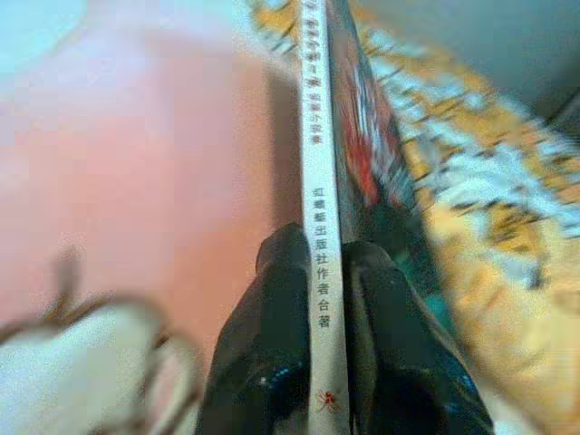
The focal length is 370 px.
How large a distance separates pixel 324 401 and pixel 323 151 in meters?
0.066

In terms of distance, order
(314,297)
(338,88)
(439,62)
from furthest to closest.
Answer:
(439,62) → (338,88) → (314,297)

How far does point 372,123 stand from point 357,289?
13.3 cm

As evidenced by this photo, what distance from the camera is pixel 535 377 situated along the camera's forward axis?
25.4cm

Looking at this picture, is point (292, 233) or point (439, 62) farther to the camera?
point (439, 62)

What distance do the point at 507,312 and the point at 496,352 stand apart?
3.0 centimetres

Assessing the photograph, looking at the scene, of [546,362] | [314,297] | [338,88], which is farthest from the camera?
[546,362]

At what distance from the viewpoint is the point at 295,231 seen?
96 millimetres

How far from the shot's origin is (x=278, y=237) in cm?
9.3

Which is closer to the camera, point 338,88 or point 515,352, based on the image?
point 338,88

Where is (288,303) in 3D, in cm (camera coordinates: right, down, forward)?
(-0.1, 1.5, 6.7)

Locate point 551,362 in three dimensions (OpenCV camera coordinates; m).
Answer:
(0.172, 0.094, 0.248)

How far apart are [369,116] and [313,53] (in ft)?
0.230

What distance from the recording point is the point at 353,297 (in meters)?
0.080

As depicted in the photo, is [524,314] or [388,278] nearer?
[388,278]

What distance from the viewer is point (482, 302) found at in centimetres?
26.0

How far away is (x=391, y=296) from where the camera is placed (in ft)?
0.227

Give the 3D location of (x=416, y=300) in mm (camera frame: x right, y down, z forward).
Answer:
(23, 15, 70)

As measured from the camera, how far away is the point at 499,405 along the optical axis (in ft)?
0.819

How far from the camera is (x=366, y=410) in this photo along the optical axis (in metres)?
0.065

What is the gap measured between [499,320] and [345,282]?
221 mm

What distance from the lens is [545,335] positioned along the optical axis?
0.816 feet
